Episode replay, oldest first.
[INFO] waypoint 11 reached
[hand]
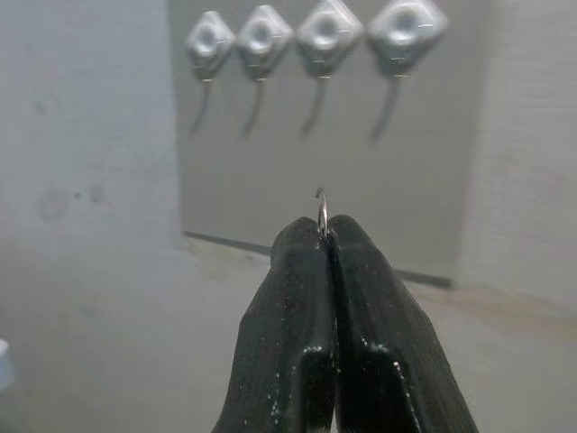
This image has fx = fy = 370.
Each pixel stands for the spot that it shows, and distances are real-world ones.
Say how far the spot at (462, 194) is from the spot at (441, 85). 8 cm
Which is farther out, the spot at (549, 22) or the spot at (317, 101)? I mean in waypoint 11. The spot at (317, 101)
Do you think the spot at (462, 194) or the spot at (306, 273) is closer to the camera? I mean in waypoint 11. The spot at (306, 273)
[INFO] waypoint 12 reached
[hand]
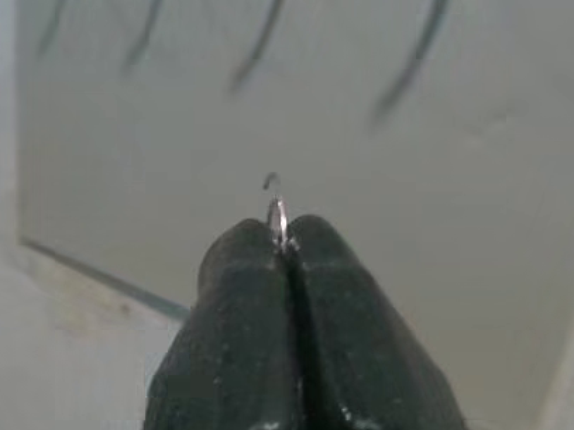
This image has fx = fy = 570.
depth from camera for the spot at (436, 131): 20 cm
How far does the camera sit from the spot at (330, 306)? 7 cm
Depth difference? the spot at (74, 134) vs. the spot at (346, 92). 7 cm
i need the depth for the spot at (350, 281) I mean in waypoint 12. 7 cm
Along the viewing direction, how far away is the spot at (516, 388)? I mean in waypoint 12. 21 cm
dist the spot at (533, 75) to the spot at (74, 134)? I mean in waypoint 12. 21 cm
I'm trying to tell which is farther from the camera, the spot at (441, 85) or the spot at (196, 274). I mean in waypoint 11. The spot at (196, 274)
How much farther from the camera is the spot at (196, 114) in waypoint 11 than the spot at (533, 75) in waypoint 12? 18 cm
